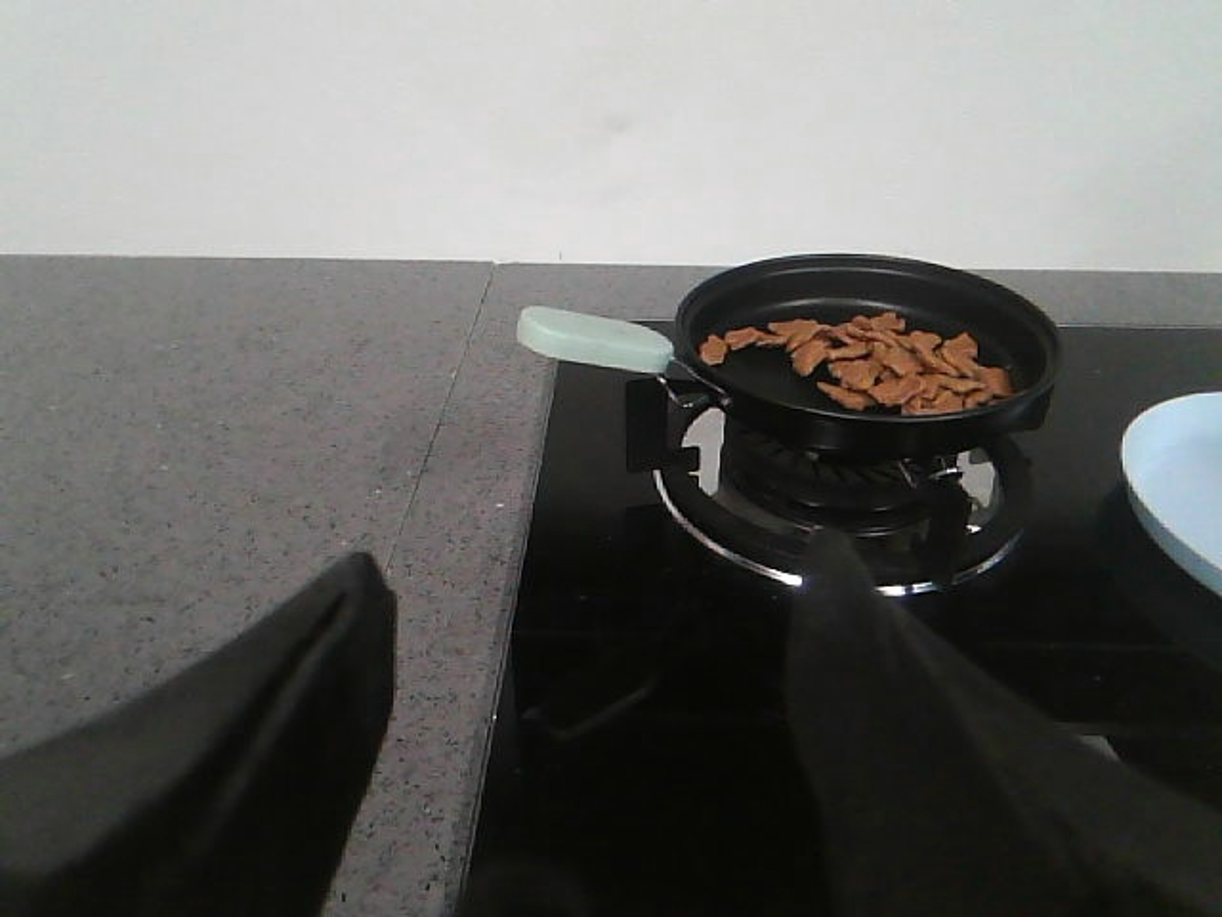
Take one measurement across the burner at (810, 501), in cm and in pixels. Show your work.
Real size ≈ 16.2 cm
Edge pixels: (658, 485), (1020, 525)
Size in pixels = √((1020 − 658)² + (525 − 485)²) = 364 px
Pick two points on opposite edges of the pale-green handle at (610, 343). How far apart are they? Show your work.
Real size ≈ 6.3 cm
Edge pixels: (517, 326), (673, 355)
Size in pixels = √((673 − 517)² + (355 − 326)²) = 159 px
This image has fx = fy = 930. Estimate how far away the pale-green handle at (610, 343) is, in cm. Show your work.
Depth = focal length × real size / size in pixels = 930 × 6.3 / 159 = 36.8 cm
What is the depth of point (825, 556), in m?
0.118
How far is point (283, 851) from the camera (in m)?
0.086
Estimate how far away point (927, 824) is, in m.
0.086
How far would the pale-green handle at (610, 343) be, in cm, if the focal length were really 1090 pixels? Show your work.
Depth = focal length × real size / size in pixels = 1090 × 6.3 / 159 = 43.2 cm
